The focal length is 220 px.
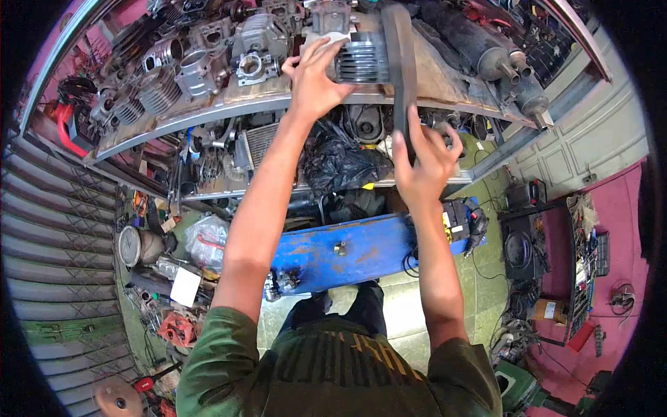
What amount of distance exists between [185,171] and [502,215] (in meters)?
2.282

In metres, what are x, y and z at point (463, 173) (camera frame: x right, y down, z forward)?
(0.717, -0.190, 0.956)

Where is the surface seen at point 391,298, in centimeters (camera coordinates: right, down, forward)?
(42.1, 58.4, 128.0)

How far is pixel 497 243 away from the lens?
1.344m

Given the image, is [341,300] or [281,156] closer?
[281,156]

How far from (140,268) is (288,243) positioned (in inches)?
49.02

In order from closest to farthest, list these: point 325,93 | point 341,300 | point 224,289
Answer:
point 224,289
point 325,93
point 341,300

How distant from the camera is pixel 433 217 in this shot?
29.4cm

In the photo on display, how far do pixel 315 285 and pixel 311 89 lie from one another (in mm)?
757

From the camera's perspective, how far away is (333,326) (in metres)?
0.495

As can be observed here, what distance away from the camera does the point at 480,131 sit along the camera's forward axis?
142.0 cm

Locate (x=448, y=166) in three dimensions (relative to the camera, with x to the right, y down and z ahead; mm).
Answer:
(158, -56, 245)

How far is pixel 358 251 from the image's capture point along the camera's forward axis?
2.928 feet

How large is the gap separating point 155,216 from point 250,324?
67.32 inches

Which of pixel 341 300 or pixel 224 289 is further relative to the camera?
pixel 341 300

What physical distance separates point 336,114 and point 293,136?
643mm

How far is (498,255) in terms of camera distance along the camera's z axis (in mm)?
1336

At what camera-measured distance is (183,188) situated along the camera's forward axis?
2.997 feet

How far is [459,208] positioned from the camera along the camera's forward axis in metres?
0.840

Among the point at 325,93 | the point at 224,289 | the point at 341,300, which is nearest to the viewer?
the point at 224,289

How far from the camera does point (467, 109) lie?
0.379 meters

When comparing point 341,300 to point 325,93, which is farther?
point 341,300

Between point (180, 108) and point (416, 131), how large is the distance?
482 millimetres
